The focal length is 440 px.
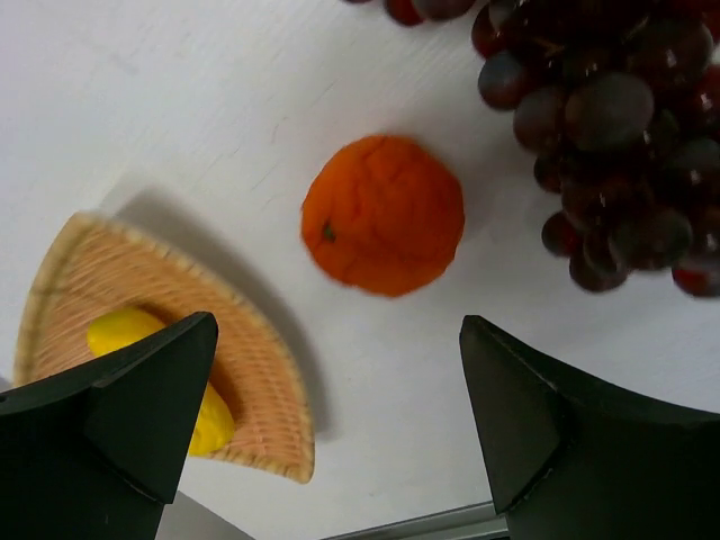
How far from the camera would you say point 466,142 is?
18.9cm

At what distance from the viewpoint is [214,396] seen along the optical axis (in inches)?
11.68

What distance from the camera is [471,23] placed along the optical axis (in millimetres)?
162

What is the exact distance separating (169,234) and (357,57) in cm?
15.0

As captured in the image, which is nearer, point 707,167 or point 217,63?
point 707,167

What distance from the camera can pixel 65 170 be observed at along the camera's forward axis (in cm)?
24.7

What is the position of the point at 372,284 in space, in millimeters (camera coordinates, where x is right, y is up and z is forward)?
(8, -4, 166)

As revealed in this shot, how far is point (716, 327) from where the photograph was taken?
0.215 metres

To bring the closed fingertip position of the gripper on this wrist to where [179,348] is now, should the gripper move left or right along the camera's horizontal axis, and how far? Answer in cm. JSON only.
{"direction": "left", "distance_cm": 4.3}

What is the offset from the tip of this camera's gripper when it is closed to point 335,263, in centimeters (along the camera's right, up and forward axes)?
(0.0, 2.1, 1.5)

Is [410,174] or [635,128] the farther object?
[410,174]

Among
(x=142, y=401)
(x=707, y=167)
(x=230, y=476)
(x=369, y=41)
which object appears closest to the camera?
(x=142, y=401)

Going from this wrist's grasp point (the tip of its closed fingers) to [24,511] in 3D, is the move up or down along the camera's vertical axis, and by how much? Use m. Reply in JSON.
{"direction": "down", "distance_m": 0.021}

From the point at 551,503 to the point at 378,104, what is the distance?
159mm

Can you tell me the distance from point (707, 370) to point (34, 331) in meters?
0.401

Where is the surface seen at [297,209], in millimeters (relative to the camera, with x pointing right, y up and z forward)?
(-28, 33, 228)

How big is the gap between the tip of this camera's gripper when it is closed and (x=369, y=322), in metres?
0.117

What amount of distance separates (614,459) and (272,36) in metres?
0.185

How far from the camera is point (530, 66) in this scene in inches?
5.28

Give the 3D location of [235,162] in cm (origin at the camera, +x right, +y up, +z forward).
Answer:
(-5.8, 5.6, 22.0)

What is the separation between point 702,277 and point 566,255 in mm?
44

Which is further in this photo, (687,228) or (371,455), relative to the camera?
(371,455)

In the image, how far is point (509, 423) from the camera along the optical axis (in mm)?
102

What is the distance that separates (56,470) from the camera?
0.241ft

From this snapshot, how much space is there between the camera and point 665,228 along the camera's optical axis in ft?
0.380

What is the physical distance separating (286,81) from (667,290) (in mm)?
202

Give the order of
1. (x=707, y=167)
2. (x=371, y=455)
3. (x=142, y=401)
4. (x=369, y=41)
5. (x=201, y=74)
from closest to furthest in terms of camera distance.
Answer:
(x=142, y=401), (x=707, y=167), (x=369, y=41), (x=201, y=74), (x=371, y=455)
